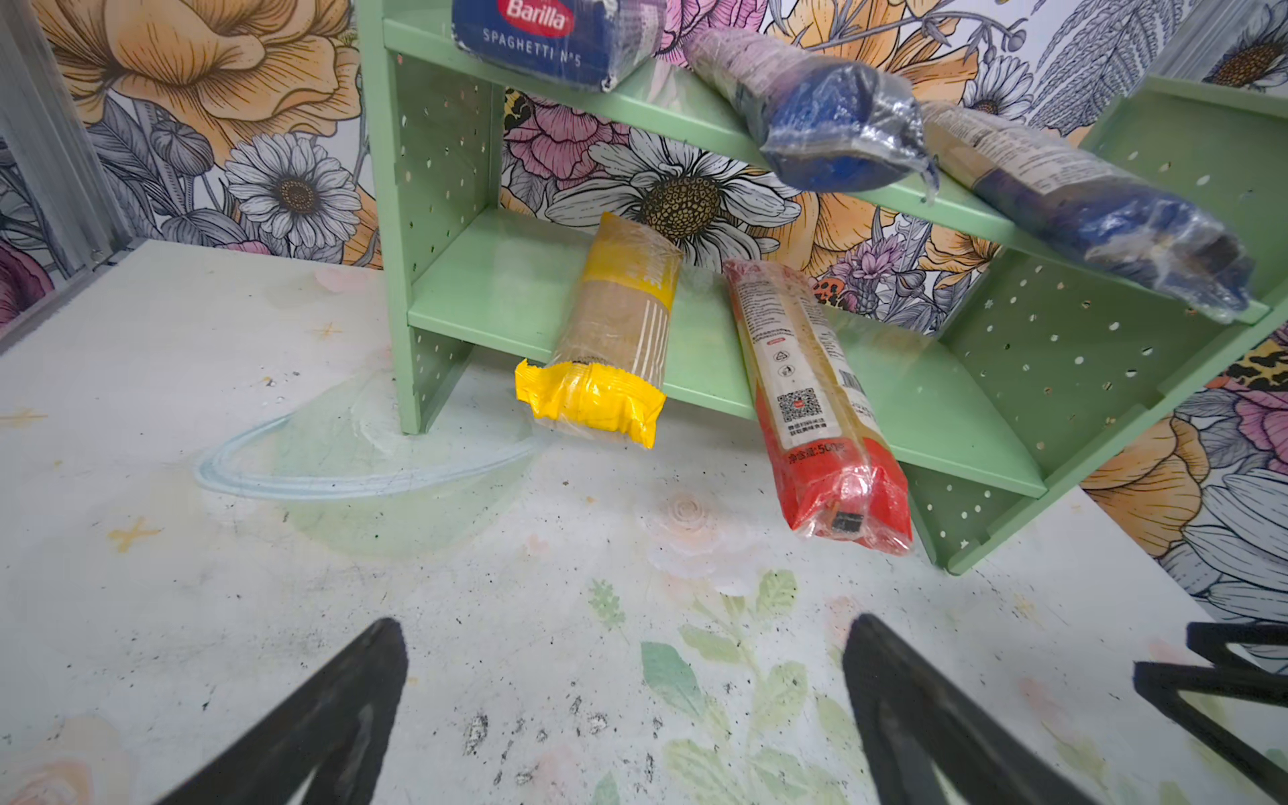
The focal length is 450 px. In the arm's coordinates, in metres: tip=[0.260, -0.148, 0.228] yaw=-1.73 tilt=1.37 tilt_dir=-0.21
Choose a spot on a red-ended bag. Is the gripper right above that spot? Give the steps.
Red-ended bag: pixel (838, 476)
Spot straight below the gripper: below the image
Offset right in the image ≈ 0.135 m
Offset up in the image ≈ 0.120 m
Image right, in the arm's axes = (cos(yaw), sin(yaw)) = (cos(-1.73), sin(-1.73)) = (-0.159, -0.987)
Image up, in the arm's axes = (-sin(yaw), cos(yaw)) = (0.987, -0.159)
Move = offset right × image right + offset up × image up = 0.135 × (-0.159, -0.987) + 0.120 × (0.987, -0.159) = (0.097, -0.152) m
Goal = tip + move = (0.260, -0.148) + (0.097, -0.152) = (0.357, -0.300) m
Length of the move = √(0.097² + (-0.152)²) = 0.180 m
Lined up (within 0.02 m)? 0.180 ≥ 0.02, so no
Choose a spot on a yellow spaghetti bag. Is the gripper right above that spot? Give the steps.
Yellow spaghetti bag: pixel (597, 390)
Spot straight below the gripper: below the image
Offset right in the image ≈ 0.000 m
Offset up in the image ≈ 0.146 m
Image right, in the arm's axes = (cos(yaw), sin(yaw)) = (cos(-1.73), sin(-1.73)) = (-0.159, -0.987)
Image up, in the arm's axes = (-sin(yaw), cos(yaw)) = (0.987, -0.159)
Move = offset right × image right + offset up × image up = 0.000 × (-0.159, -0.987) + 0.146 × (0.987, -0.159) = (0.144, -0.023) m
Goal = tip + move = (0.260, -0.148) + (0.144, -0.023) = (0.404, -0.171) m
Length of the move = √(0.144² + (-0.023)²) = 0.146 m
Lined up (within 0.02 m)? 0.146 ≥ 0.02, so no
